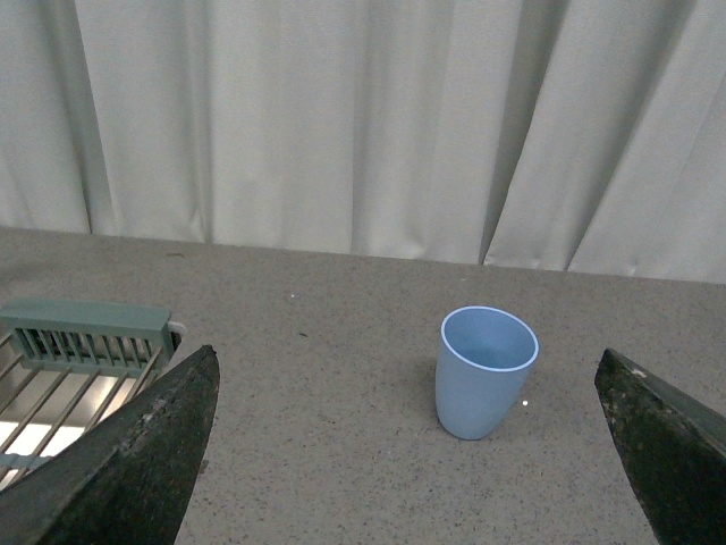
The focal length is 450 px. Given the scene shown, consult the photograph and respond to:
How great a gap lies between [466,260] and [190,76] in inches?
17.46

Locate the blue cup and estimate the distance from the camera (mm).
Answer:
(484, 372), 342 mm

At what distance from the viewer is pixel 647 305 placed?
0.61 m

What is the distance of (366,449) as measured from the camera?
0.40 metres

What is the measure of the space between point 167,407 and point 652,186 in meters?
0.66

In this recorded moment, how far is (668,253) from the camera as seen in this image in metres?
0.64

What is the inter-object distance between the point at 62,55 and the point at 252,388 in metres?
0.48

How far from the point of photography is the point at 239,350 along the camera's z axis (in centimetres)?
48.8

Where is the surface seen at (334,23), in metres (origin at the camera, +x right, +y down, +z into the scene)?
(-0.032, -0.287, 0.505)

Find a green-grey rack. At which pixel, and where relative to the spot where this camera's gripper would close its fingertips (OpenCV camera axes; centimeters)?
[85,336], offset (-31.5, 4.2, 39.4)

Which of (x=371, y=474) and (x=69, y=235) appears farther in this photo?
(x=69, y=235)

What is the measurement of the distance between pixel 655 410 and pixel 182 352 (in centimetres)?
47.2

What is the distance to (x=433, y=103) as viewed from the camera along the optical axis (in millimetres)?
549

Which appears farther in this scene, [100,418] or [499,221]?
[499,221]

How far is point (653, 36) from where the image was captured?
0.51 meters

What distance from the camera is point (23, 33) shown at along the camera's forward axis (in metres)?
0.53

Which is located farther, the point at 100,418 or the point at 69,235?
the point at 69,235

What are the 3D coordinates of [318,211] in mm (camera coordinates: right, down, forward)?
(-62, -94, 632)

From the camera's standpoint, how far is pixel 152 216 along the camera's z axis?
0.65m
